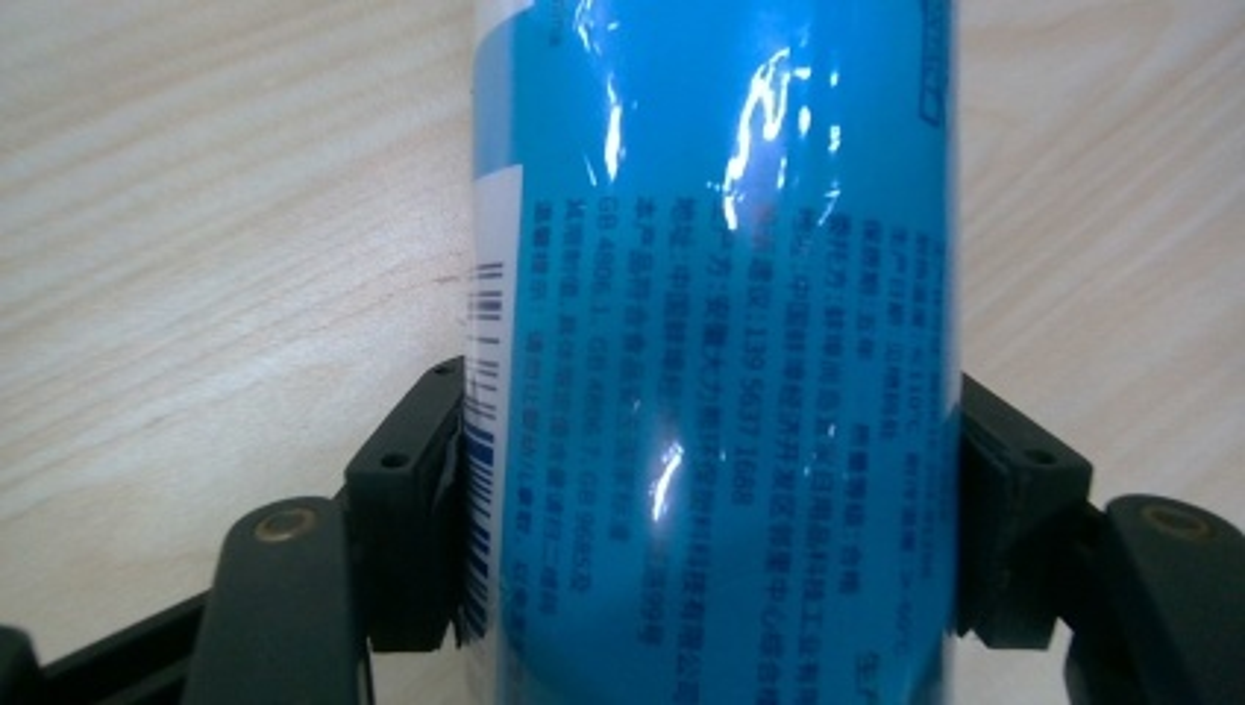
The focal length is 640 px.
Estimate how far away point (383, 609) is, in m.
0.07
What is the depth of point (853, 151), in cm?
6.1
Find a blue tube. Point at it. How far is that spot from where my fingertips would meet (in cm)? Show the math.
Where the fingertips would meet: at (677, 395), depth ≈ 11.4 cm
Blue tube: at (714, 365), depth ≈ 6.0 cm
Ahead = object depth − fingertip depth = 6.0 − 11.4 = -5.4 cm
Right of the fingertips ≈ -0.1 cm
Down from the fingertips ≈ -0.6 cm
Distance = √(ahead² + right² + down²) = √((-5.4)² + (-0.1)² + (-0.6)²) = 5.4 cm
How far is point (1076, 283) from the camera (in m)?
0.15
